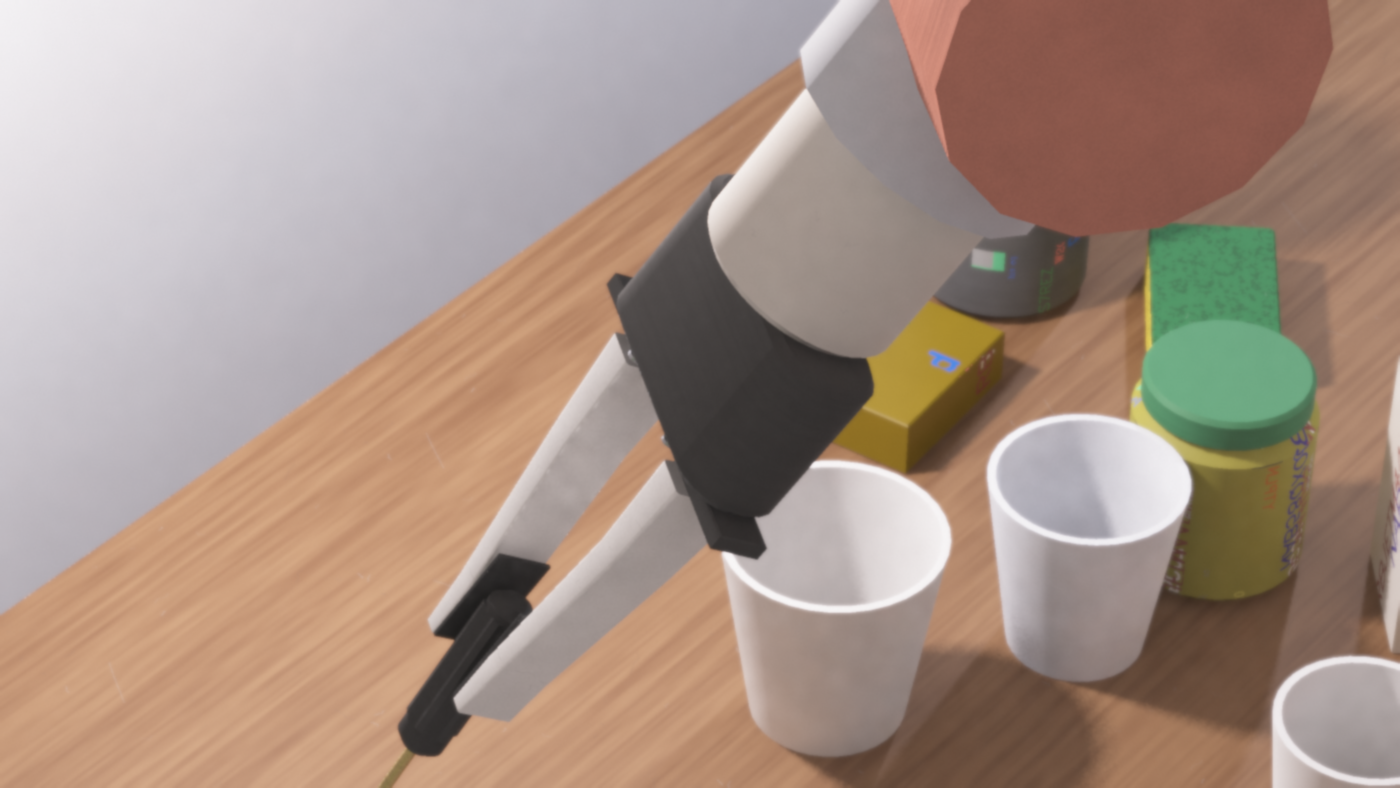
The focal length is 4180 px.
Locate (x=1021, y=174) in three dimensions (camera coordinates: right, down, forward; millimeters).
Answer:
(84, -57, 1091)

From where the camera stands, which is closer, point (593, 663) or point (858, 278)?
point (858, 278)

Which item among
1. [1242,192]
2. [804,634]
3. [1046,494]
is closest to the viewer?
[804,634]

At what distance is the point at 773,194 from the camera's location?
115.0 centimetres

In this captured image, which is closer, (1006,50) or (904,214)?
(1006,50)

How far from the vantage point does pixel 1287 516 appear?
169.3 centimetres

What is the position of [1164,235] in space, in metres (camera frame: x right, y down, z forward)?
(0.207, -0.071, 1.866)

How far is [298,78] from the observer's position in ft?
6.394

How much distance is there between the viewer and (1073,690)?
1673 millimetres

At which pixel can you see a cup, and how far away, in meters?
(838, 653), 1.594 meters

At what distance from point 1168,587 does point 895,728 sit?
14.0cm

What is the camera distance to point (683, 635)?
1.696m

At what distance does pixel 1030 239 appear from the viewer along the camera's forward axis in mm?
1829

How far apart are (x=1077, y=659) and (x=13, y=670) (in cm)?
42.5

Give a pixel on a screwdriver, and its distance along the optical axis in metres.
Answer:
[437, 695], 1.272 metres

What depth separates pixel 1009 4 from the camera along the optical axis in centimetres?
105.6

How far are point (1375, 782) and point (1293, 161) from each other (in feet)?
1.752

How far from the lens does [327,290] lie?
2.038 m

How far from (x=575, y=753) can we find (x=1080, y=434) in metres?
0.240
